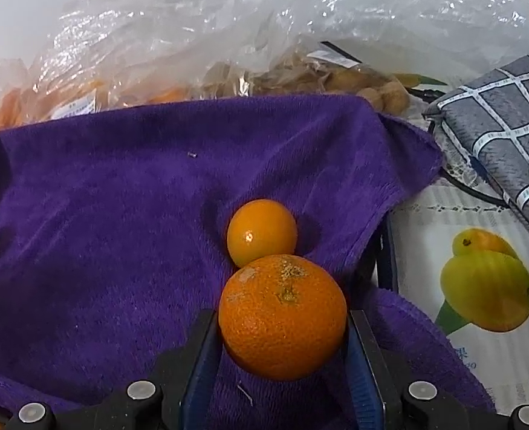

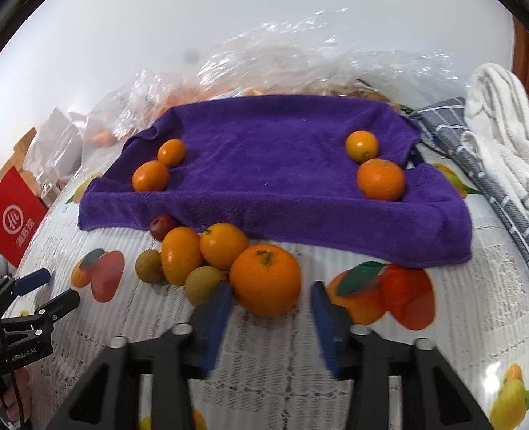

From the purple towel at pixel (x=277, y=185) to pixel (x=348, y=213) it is 3.1 inches.
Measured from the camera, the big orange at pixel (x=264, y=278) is 4.4 inches away.
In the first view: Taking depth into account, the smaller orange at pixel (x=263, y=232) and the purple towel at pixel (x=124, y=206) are 4.4 inches apart.
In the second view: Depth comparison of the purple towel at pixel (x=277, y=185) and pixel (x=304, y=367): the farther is the purple towel at pixel (x=277, y=185).
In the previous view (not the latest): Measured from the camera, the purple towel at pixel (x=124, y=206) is 8.9 inches away.
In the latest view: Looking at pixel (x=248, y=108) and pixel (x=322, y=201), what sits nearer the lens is pixel (x=322, y=201).
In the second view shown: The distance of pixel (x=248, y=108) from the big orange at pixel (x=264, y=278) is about 10.2 inches.
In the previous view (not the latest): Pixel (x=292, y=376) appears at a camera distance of 4.0 inches.
